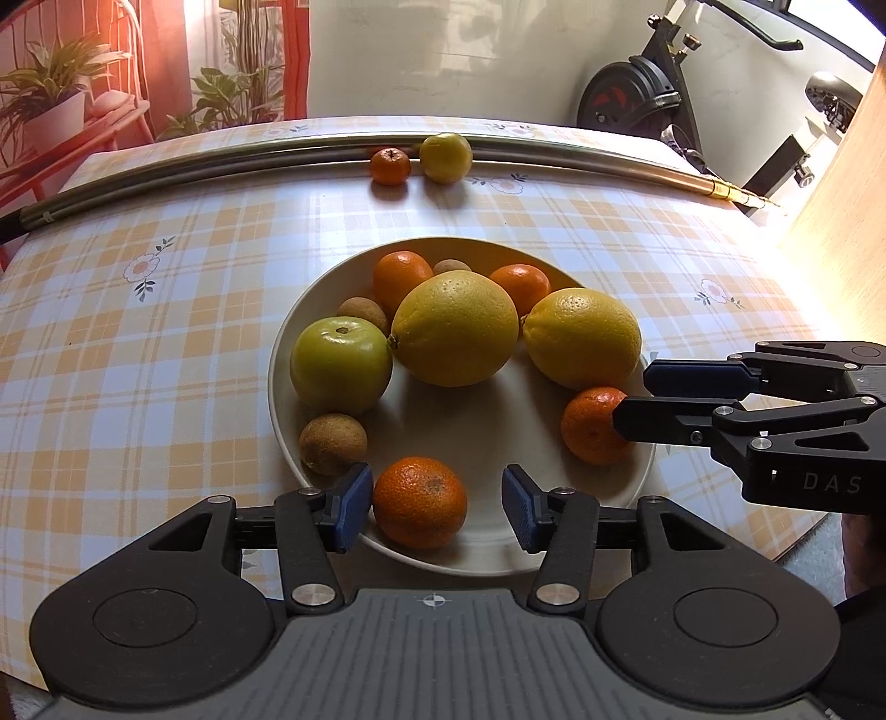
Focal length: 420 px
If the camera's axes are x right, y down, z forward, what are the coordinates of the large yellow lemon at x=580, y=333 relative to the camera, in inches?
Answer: 2.7, -0.8, 7.5
